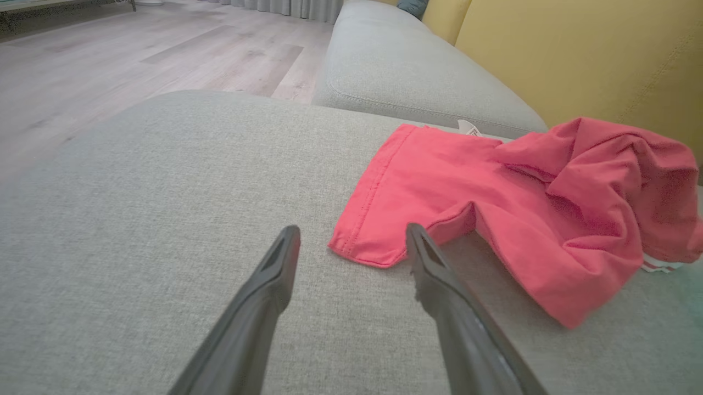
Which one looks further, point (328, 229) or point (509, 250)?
point (328, 229)

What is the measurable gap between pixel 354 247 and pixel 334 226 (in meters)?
0.027

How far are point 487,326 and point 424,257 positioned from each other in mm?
28

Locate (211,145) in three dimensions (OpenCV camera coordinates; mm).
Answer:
(-135, -62, 257)

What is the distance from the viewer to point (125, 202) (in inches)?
7.53

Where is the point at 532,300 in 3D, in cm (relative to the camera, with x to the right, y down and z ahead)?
(12.4, 6.3, 18.0)

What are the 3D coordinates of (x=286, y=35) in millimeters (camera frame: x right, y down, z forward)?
(-558, -1498, 2273)

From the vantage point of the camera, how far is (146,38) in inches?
64.00

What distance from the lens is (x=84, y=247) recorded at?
161 millimetres

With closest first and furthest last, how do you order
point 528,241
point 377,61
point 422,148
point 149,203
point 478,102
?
point 528,241
point 149,203
point 422,148
point 478,102
point 377,61

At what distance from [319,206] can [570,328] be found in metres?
0.185

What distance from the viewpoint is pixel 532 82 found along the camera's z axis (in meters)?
0.756

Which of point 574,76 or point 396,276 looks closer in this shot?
point 396,276

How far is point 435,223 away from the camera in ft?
0.616

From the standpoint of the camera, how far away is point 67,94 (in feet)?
3.243

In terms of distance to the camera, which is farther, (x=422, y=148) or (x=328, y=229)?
(x=422, y=148)

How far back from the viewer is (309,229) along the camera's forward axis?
7.66 inches

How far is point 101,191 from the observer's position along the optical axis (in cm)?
19.7

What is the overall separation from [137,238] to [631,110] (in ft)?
2.634

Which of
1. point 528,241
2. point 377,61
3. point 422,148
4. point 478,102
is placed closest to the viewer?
point 528,241

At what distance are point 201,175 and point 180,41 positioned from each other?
2.046 metres

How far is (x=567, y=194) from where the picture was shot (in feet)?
0.684

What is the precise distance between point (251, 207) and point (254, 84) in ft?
4.514
